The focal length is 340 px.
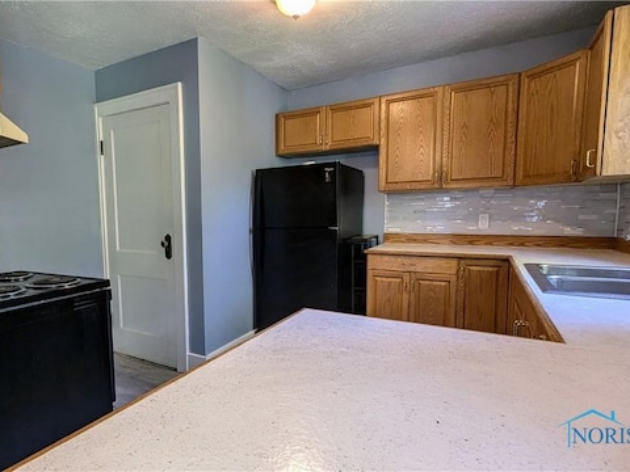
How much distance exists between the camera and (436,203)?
9.68ft

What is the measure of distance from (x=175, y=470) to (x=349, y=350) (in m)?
0.46

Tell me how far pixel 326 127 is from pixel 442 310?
1764 millimetres

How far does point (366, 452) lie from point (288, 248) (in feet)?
7.71

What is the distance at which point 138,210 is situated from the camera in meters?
2.58

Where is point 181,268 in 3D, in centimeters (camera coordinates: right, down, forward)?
(-98, 23, 240)

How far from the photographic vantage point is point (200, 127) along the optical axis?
2.29 m

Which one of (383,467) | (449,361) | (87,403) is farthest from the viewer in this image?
(87,403)

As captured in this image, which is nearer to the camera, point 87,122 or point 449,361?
point 449,361

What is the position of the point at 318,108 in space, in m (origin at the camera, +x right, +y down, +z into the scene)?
(0.01, -1.14, 3.03)

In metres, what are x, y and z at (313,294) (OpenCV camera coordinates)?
(-0.03, 0.47, 2.73)

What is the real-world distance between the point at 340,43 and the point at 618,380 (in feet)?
8.01

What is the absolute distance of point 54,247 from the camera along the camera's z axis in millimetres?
2375

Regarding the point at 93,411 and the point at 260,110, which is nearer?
the point at 93,411

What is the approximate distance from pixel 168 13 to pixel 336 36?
3.54 feet

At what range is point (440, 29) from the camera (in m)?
2.33

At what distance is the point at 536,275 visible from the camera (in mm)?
1619

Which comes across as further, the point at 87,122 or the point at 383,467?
the point at 87,122

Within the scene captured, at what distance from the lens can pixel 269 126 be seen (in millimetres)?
3112

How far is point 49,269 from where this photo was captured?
2344 mm

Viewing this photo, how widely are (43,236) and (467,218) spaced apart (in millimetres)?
3257

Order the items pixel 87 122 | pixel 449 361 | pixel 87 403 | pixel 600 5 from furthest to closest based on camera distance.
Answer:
pixel 87 122
pixel 600 5
pixel 87 403
pixel 449 361

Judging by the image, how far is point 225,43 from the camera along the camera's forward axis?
7.70 feet
